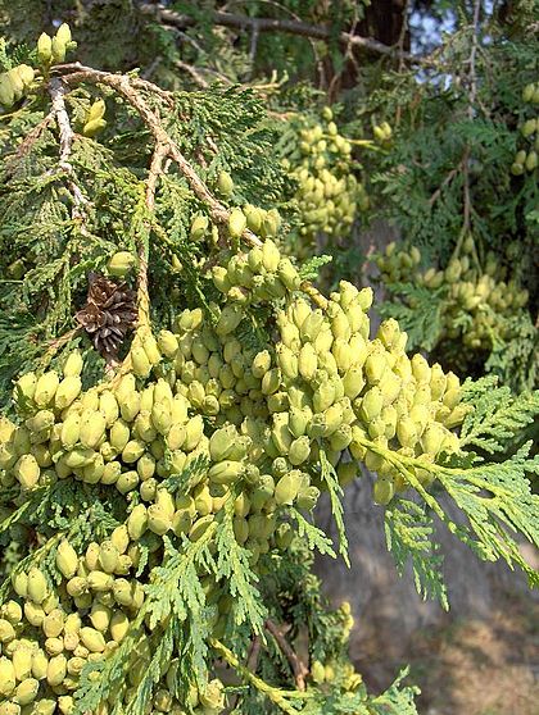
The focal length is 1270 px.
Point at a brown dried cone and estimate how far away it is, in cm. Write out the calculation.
Location: (108, 314)
Edges: (107, 278), (108, 358)
Span in pixels = sqrt((108 - 107)^2 + (358 - 278)^2) = 80 px
Physical span: about 2.5 cm
Distance from the camera = focal length * physical span / span in pixels = 1270 * 2.5 / 80 = 39.7 cm
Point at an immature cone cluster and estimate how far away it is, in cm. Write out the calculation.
Location: (461, 292)
Edges: (384, 254), (511, 317)
Span in pixels = sqrt((511 - 384)^2 + (317 - 254)^2) = 142 px
Physical span: about 6.8 cm
Distance from the camera = focal length * physical span / span in pixels = 1270 * 6.8 / 142 = 60.8 cm
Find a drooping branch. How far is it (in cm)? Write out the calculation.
Location: (171, 150)
Edges: (76, 63), (322, 306)
Span in pixels = sqrt((322 - 76)^2 + (306 - 63)^2) = 346 px
Physical span: about 11.2 cm
Distance from the camera = focal length * physical span / span in pixels = 1270 * 11.2 / 346 = 41.1 cm
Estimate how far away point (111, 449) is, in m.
0.37
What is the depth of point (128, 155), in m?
0.45
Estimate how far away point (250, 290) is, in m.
0.38
